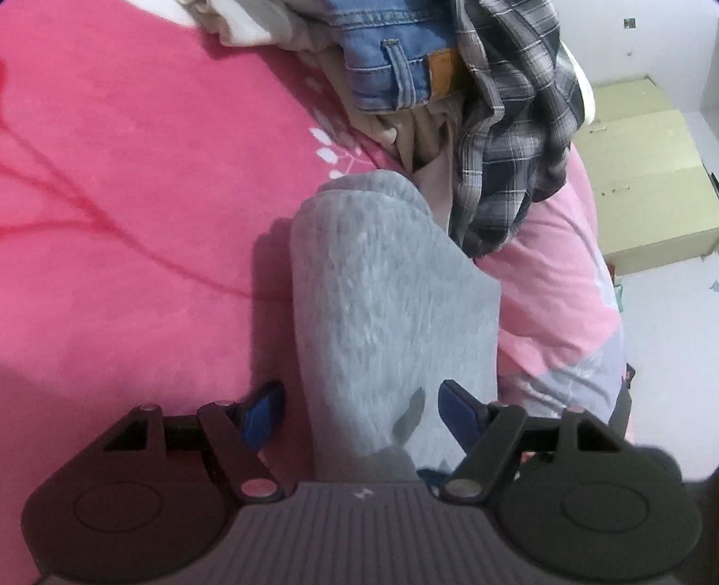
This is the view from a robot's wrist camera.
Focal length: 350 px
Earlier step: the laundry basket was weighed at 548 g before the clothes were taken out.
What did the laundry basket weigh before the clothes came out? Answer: 548 g
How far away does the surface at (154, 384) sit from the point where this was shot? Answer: The distance from the camera to the surface at (154, 384) comes out to 0.096m.
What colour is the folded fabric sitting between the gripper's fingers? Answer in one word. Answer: Grey
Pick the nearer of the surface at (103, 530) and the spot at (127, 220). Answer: Between the surface at (103, 530) and the spot at (127, 220), the one closer to the camera is the surface at (103, 530).
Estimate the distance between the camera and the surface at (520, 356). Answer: The distance from the camera to the surface at (520, 356) is 0.422m.
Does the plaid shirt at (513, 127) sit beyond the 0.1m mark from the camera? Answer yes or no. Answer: yes
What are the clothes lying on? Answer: They are on a soft pink fabric cover that looks like bedding.
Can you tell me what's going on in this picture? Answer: A gripper with blue-tipped fingers is reaching around a piece of folded fabric, with a pile of clothes nearby.
